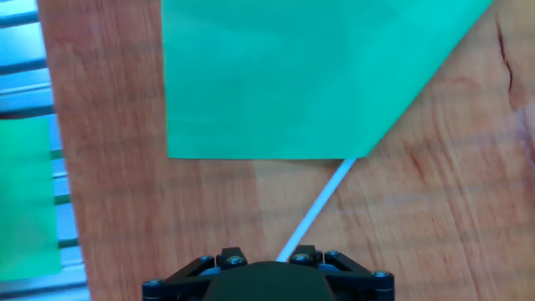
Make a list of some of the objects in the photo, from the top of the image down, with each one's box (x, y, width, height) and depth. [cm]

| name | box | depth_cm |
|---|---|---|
| green paper sheet | [162, 0, 330, 159] | 32.0 |
| metal slatted panel | [0, 0, 89, 301] | 33.1 |
| green paper sheet | [0, 119, 61, 162] | 34.1 |

